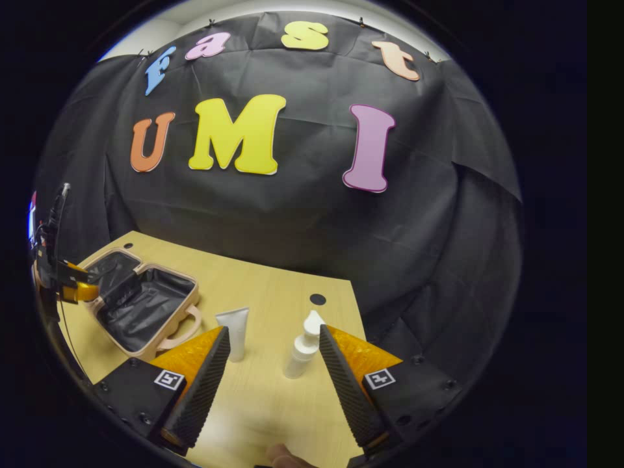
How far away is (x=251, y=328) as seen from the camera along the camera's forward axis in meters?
0.475

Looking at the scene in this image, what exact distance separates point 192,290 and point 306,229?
44.1cm

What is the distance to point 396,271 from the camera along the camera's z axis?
0.796 meters

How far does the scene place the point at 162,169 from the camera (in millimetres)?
699

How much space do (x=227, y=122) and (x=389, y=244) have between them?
76.7cm

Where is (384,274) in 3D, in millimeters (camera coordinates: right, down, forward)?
(295, 173, 805)

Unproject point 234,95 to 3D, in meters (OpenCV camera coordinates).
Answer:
(-0.242, -0.584, 0.583)

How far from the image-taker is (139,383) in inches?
1.57

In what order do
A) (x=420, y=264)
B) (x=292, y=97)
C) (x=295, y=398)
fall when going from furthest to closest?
1. (x=420, y=264)
2. (x=292, y=97)
3. (x=295, y=398)

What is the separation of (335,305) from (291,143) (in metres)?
0.601

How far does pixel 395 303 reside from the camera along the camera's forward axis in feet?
2.810

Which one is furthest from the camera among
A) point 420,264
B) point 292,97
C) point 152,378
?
point 420,264

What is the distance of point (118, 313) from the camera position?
1.080 ft

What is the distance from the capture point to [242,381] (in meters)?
0.320

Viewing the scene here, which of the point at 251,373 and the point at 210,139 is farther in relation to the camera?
the point at 210,139

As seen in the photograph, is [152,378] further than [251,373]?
No

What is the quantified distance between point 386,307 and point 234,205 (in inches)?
31.40

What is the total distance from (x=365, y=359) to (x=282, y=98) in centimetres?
78.2

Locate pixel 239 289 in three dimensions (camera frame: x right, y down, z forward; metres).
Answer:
(-0.224, 0.196, 0.619)

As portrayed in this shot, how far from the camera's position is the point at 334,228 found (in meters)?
0.745

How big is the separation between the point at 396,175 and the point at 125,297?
3.067 feet

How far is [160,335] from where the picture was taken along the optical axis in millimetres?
320
